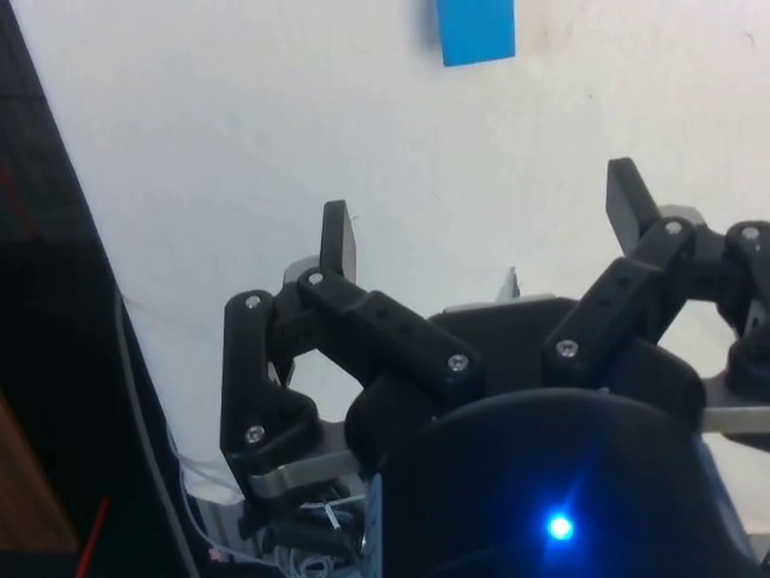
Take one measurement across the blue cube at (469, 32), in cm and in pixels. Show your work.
Actual size ≈ 4.9 cm
Edge pixels: (439, 33), (514, 31)
Size in the image = sqrt((514 - 439)^2 + (33 - 31)^2) = 75 px
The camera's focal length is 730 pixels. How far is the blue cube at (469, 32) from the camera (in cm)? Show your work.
Distance from the camera = focal length * actual size / size in the image = 730 * 4.9 / 75 = 47.7 cm
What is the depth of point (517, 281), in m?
0.684
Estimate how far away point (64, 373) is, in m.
1.322
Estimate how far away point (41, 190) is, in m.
1.456
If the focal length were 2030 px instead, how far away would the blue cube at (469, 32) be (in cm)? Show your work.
Distance from the camera = focal length * actual size / size in the image = 2030 * 4.9 / 75 = 132.6 cm
